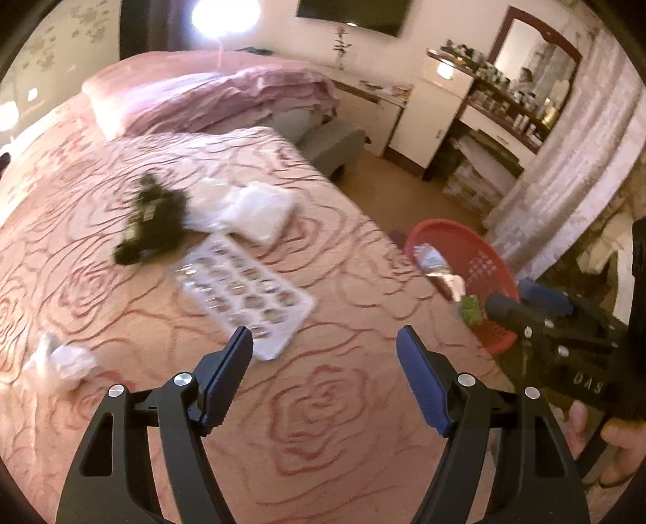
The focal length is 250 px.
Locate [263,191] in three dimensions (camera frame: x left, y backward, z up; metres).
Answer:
(0.050, -0.200, 0.065)

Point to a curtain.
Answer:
[573, 161]

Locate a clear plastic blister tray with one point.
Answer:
(246, 292)

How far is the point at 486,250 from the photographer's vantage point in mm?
337

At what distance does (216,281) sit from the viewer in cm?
16.0

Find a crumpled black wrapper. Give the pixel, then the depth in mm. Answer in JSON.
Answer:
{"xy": [152, 220], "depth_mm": 127}

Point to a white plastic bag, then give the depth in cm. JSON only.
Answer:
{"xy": [259, 210], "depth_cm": 18.6}

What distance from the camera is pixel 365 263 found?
19.8 centimetres

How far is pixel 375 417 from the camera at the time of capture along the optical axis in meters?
0.133

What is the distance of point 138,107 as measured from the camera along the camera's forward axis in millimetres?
366

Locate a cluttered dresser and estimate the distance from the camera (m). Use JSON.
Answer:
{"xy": [504, 105], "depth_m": 0.972}

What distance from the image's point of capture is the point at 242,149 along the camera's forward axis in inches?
10.11

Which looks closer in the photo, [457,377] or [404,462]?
[457,377]

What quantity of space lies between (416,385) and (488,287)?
0.348 m

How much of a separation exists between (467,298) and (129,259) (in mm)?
437

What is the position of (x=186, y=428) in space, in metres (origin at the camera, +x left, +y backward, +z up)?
(0.037, -0.050, -0.043)

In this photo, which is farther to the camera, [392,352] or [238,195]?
[238,195]

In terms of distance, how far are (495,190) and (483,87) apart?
670mm

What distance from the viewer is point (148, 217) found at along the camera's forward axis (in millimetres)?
123

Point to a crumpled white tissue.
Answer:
(61, 361)

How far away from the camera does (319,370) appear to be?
0.144 metres

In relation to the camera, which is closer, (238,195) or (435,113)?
(238,195)

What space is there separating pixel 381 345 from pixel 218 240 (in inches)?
5.54
